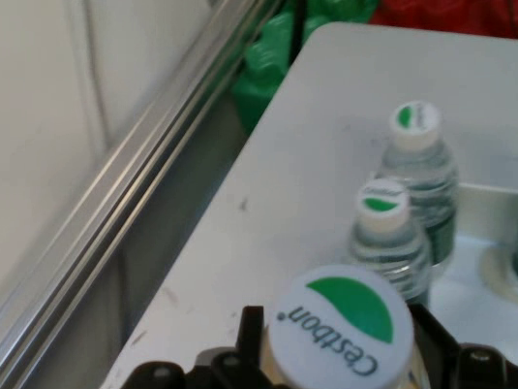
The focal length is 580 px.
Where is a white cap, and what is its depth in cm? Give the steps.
Location: (363, 358)
Endpoints: (269, 337), (412, 337)
Span in pixels = 412 - 269 = 143 px
True span ≈ 3.6 cm
Distance from the camera = focal length · true span / span in pixels = 580 · 3.6 / 143 = 14.6 cm
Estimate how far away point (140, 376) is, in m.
0.130
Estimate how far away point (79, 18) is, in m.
0.697
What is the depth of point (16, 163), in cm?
68.0
